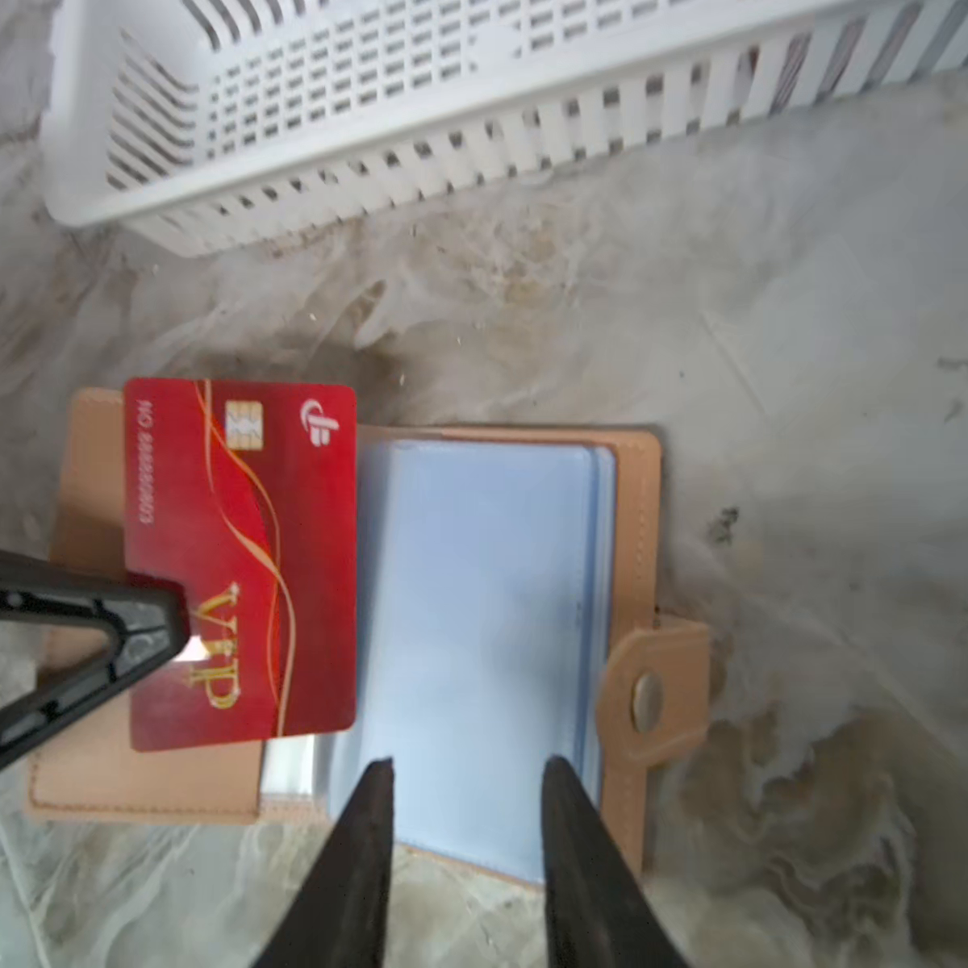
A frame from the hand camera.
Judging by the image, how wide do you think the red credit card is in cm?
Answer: 5.3
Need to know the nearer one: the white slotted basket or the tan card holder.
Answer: tan card holder
